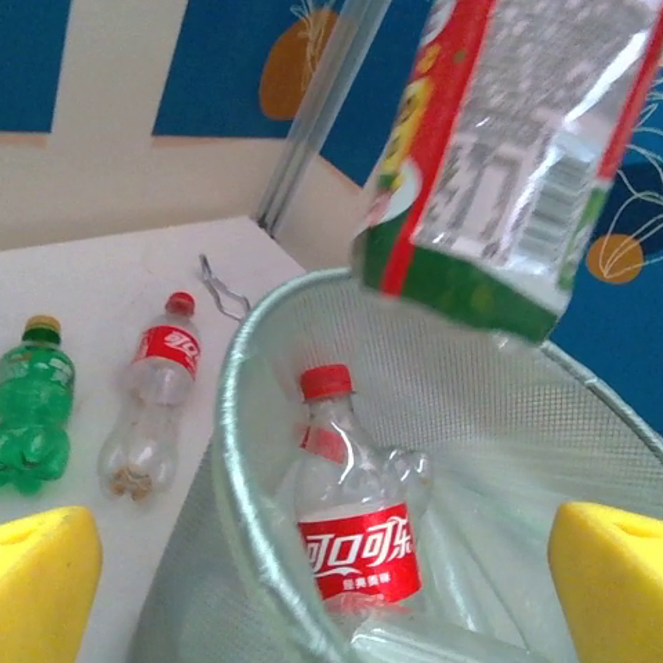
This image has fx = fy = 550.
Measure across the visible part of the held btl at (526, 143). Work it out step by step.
True span ≈ 5.6 cm
Edges: (403, 96), (612, 177)
Span in the image = √((612 − 403)² + (177 − 96)²) = 224 px
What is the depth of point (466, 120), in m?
0.129
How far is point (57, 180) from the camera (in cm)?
60.2
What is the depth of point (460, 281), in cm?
12.9
